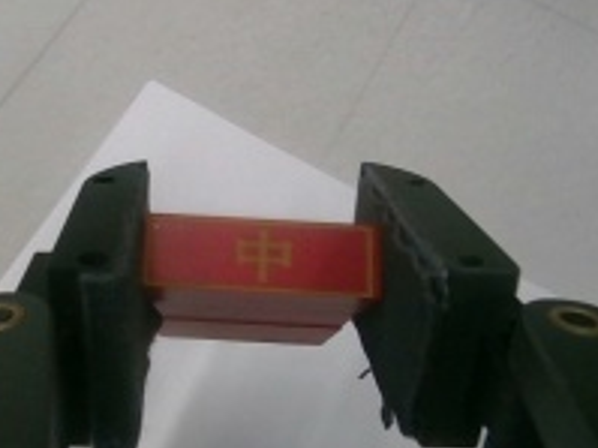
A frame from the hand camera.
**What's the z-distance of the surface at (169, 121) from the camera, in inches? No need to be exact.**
It's 8 in away.

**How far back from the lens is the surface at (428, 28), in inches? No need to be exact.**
Close to 9 in.

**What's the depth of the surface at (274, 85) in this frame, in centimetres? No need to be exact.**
About 21 cm from the camera.

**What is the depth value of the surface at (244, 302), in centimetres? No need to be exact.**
9 cm, roughly.

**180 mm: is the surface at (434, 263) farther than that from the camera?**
nope

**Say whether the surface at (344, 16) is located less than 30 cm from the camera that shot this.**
yep

